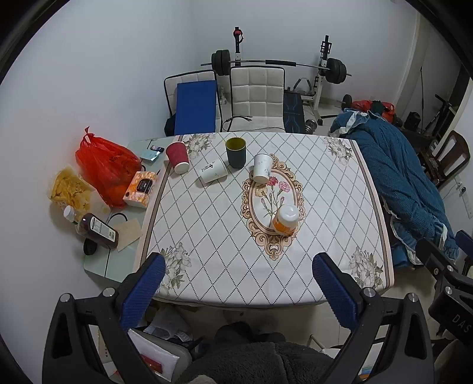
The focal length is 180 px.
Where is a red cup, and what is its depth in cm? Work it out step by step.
Pixel: (176, 151)
Edge pixels: (169, 161), (187, 154)
Size in pixels = √((187 - 169)² + (161 - 154)²) = 19 px
Actual size ≈ 7.2 cm
Distance = focal length × actual size / size in pixels = 180 × 7.2 / 19 = 68.2 cm
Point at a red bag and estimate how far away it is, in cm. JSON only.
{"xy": [109, 165], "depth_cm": 54.0}
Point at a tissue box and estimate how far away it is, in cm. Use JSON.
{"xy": [137, 195], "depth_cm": 57.4}
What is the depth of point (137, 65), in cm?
70.8
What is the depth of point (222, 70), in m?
1.533
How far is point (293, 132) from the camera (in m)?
1.610
